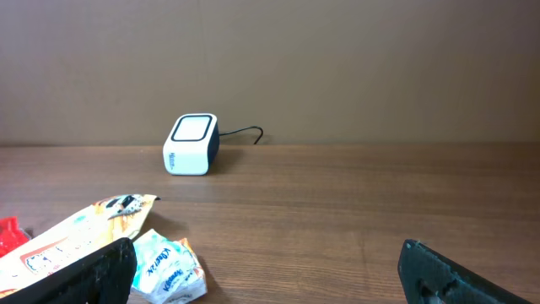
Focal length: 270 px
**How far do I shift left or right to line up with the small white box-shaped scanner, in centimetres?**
14.5 cm to the left.

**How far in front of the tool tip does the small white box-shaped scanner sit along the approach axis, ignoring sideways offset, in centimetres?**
~40.1 cm.

